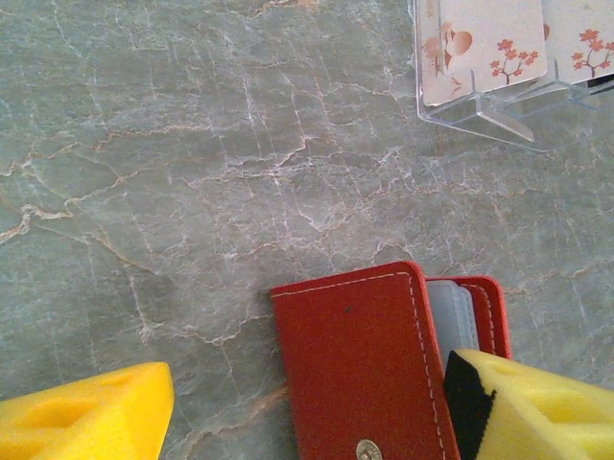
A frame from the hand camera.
You point straight at the credit cards @ (481, 43) after moving 3.3 inches right and 2.9 inches up.
Compared with the jaws, the red card holder @ (350, 369) is off to the right.
Depth-wise, along the approach, the red card holder @ (350, 369) lies in front of the fingers by 0.7 inches.
The credit cards @ (481, 43) appears at a camera distance of 7.1 inches.
